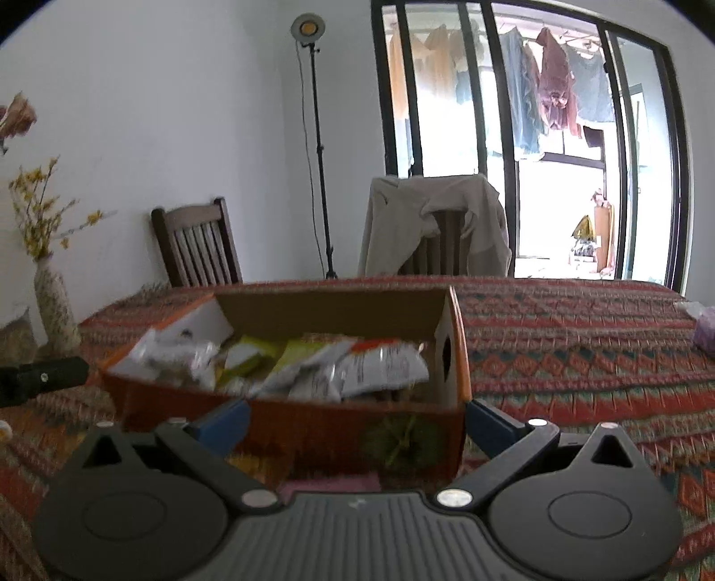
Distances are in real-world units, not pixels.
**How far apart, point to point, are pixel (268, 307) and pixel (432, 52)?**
227.0 cm

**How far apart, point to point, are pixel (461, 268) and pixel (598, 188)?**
323.0 cm

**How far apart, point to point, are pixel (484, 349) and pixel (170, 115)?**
116.5 cm

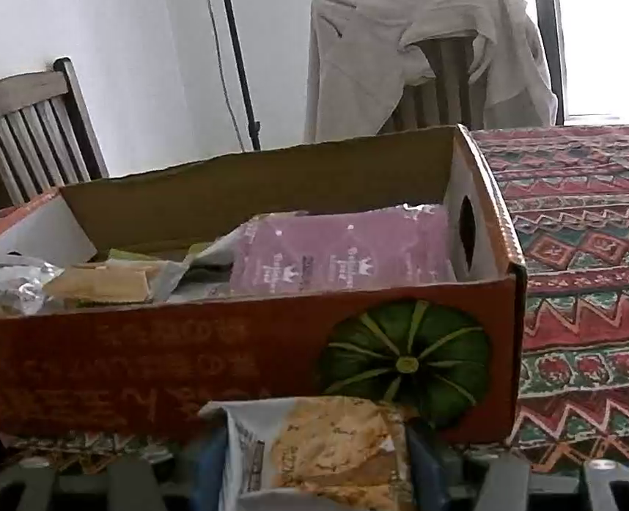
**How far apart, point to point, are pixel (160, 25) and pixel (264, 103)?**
46.9 cm

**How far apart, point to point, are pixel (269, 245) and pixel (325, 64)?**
103.0 cm

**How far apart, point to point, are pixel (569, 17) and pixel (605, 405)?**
350.1 cm

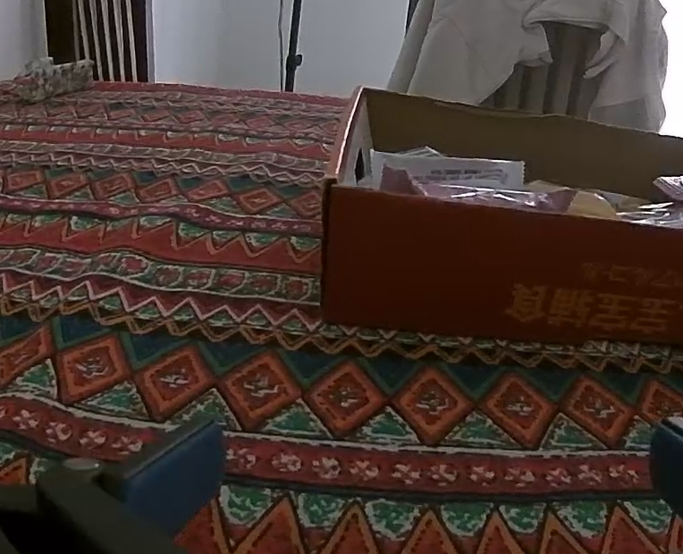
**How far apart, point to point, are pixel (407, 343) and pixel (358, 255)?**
4.7 cm

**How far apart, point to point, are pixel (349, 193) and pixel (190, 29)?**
154.4 cm

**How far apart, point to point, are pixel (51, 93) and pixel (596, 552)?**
70.9 cm

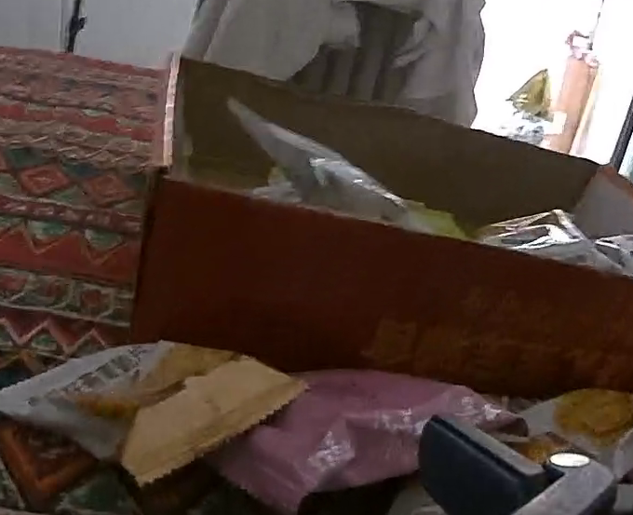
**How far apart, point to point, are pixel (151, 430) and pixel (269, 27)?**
114.1 cm

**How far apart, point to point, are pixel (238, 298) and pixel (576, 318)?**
13.7 cm

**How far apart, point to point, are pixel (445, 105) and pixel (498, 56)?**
280.8 cm

